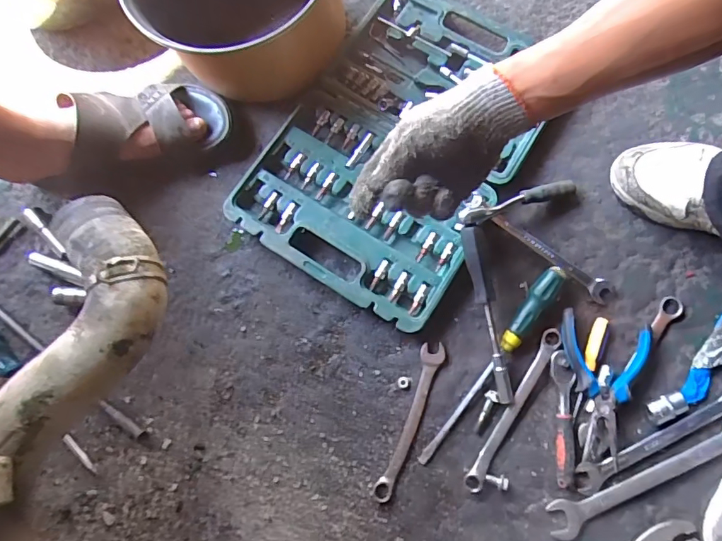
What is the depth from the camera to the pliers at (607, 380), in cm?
50.4
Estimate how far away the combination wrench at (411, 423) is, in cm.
51.2
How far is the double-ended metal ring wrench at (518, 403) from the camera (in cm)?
51.4
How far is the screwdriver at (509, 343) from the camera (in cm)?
51.4
